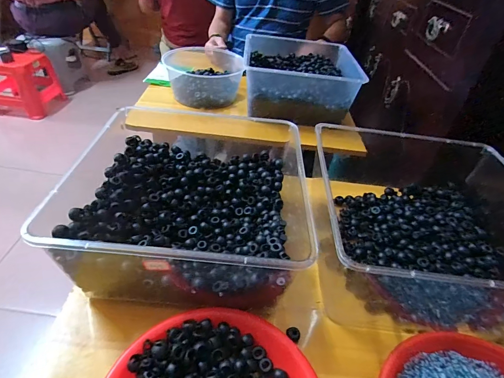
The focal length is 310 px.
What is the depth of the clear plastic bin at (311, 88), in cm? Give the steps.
Opposite edges: (247, 80), (368, 80)
Actual size ~ 34.2 cm
Size in the image = 368 - 247 = 121 px
Distance = focal length * actual size / size in the image = 310 * 34.2 / 121 = 87.6 cm
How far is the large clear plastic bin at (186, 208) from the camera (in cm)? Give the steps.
Opposite edges: (20, 228), (317, 253)
Actual size ~ 42.4 cm
Size in the image = sqrt((317 - 20)**2 + (253 - 228)**2) = 298 px
Distance = focal length * actual size / size in the image = 310 * 42.4 / 298 = 44.1 cm
